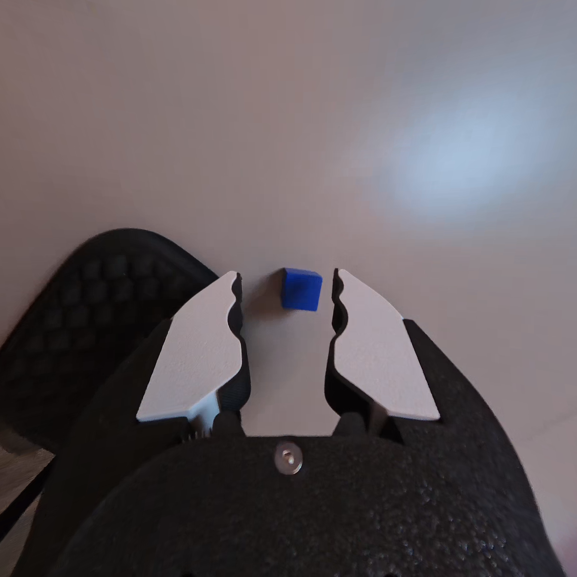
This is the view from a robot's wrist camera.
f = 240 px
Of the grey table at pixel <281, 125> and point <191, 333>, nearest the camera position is point <191, 333>.
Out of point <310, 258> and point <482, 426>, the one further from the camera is point <310, 258>.
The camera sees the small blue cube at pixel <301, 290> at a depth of seventeen centimetres.
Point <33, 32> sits fourteen centimetres from the camera.
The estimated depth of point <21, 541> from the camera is eighty-six centimetres.
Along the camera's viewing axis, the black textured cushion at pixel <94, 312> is sixteen centimetres out.
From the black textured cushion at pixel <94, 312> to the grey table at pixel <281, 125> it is eighteen centimetres.
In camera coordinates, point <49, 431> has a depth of eighteen centimetres.
